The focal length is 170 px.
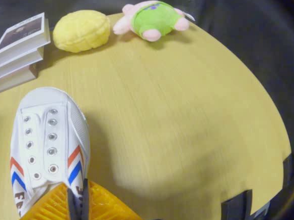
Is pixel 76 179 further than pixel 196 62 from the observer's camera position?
No

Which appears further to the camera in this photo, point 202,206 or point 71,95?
point 71,95

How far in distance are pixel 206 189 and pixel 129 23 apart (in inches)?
15.49

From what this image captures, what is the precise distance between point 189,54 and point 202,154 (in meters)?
0.24

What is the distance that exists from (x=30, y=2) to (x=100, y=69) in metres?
0.56

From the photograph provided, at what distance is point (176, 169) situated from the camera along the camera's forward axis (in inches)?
8.63

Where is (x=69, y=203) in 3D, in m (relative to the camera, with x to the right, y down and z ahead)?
(-0.047, 0.076, 0.089)

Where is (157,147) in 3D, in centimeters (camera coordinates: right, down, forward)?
(1.7, 6.1, 23.7)

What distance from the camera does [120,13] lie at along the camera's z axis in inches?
22.42

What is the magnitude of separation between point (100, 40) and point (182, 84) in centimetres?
22.7

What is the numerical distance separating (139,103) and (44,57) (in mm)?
309

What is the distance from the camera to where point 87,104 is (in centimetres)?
27.7

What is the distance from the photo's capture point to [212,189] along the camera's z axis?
20.5 cm

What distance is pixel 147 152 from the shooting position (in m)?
0.23

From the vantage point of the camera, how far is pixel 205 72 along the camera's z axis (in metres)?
0.32

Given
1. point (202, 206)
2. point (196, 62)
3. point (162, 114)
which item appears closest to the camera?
point (202, 206)

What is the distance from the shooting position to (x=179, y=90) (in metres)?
0.29

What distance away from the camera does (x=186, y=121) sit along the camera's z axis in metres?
0.26

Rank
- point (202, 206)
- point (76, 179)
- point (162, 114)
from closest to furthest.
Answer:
point (76, 179) < point (202, 206) < point (162, 114)

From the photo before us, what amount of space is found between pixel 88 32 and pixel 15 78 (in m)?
0.22

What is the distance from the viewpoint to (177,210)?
19.0cm

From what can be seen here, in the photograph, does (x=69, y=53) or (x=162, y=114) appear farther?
(x=69, y=53)

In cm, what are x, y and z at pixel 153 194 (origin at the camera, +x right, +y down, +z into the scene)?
(2.0, 12.7, 20.2)
